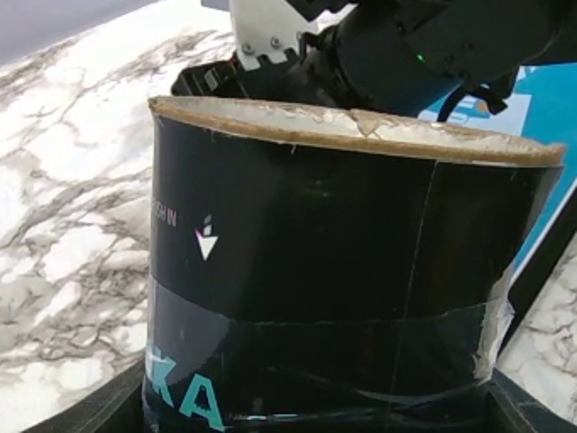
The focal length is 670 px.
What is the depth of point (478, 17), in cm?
22.7
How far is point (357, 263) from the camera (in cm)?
9.4
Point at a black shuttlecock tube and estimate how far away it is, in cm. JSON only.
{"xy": [334, 249], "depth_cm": 9.4}
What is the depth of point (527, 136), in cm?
46.6
